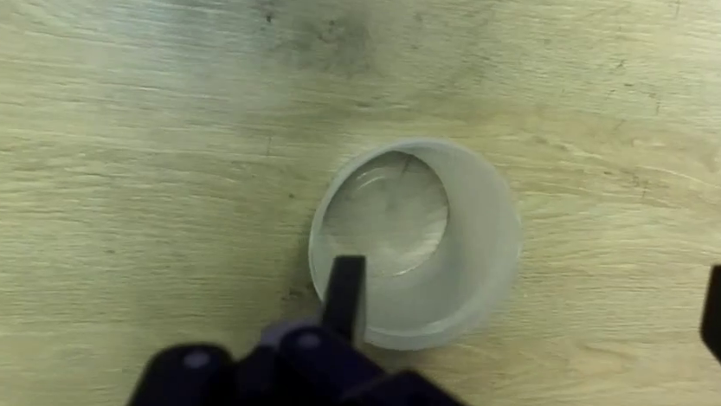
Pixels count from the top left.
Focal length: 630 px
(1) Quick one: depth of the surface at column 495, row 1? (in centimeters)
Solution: 39.5
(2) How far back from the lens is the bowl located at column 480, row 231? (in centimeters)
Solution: 37.5
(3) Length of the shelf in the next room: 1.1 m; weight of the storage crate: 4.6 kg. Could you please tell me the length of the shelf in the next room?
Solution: The shelf in the next room is 1.1 m long.
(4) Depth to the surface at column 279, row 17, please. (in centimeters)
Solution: 37.2
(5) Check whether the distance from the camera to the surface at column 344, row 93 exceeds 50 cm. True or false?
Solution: false
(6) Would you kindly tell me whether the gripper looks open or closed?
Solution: The gripper looks open, with dark parts at the lower left and the right edge set well apart.
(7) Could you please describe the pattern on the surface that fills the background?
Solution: It has a light wood-grain pattern with fine streaks and a few darker marks.
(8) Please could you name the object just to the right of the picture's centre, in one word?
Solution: Cup
